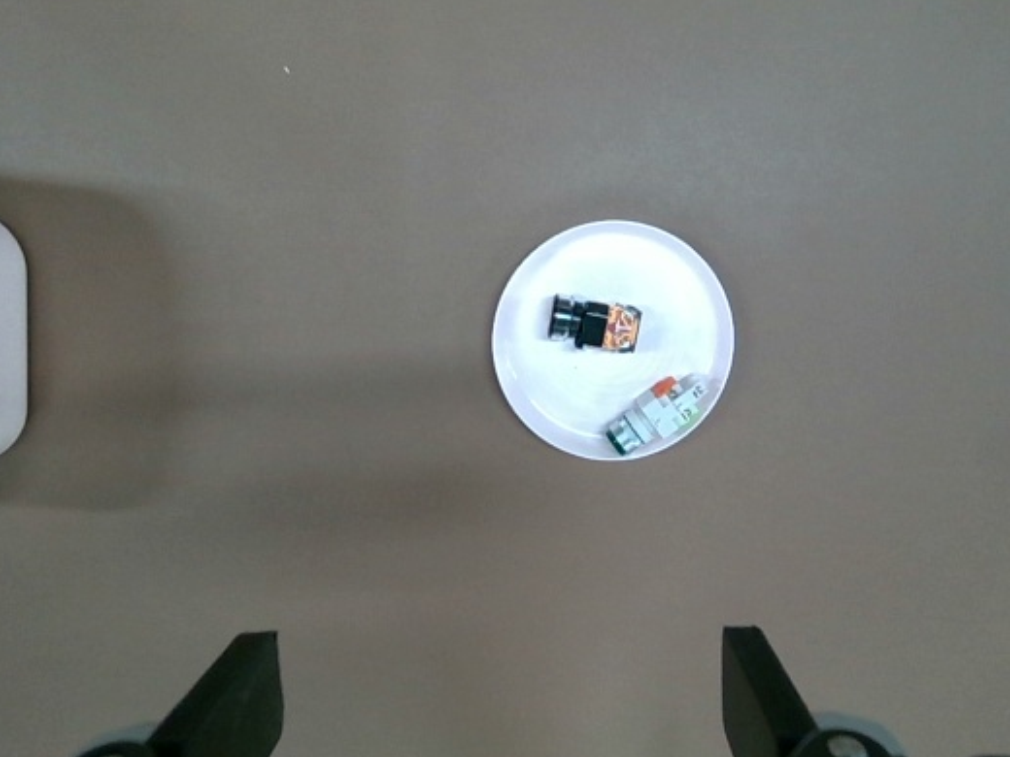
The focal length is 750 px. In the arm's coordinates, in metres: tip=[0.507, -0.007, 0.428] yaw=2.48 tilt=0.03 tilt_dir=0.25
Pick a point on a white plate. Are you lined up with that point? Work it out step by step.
White plate: pixel (566, 391)
Where the gripper would land: (540, 370)
Offset right in the picture ≈ 0.021 m
Offset up in the picture ≈ -0.017 m
Picture right, in the arm's axes = (cos(yaw), sin(yaw)) = (cos(2.48), sin(2.48)) = (-0.789, 0.614)
Picture up, in the arm's axes = (-sin(yaw), cos(yaw)) = (-0.614, -0.789)
Move = offset right · picture right + offset up · picture up = 0.021 · (-0.789, 0.614) + (-0.017) · (-0.614, -0.789) = (-0.006, 0.026) m
Goal = tip + move = (0.507, -0.007) + (-0.006, 0.026) = (0.501, 0.019) m
Distance to move = √((-0.006)² + 0.026²) = 0.027 m
Lined up (within 0.02 m)? 0.027 ≥ 0.02, so no
